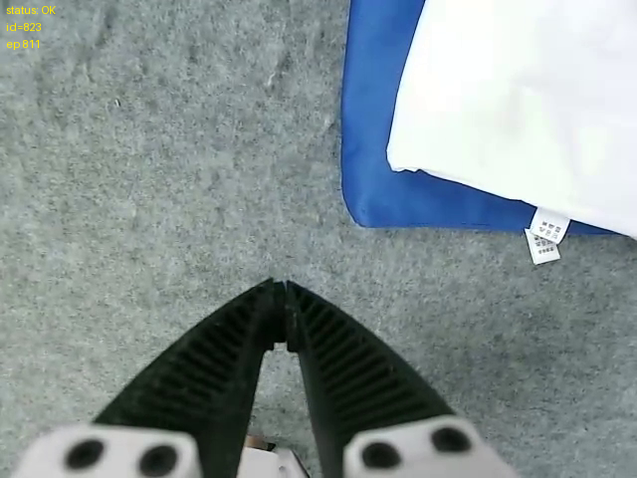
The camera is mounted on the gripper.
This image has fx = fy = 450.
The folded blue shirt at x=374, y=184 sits 8.3 inches from the camera.
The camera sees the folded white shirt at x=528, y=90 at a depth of 7.2 inches.
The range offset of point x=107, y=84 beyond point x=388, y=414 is 5.4 inches.
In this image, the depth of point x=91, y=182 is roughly 9.4 inches.
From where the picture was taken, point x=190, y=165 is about 9.2 inches away.
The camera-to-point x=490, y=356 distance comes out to 10.7 inches.
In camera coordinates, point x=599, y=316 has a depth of 10.4 inches.
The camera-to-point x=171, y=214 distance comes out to 9.6 inches.
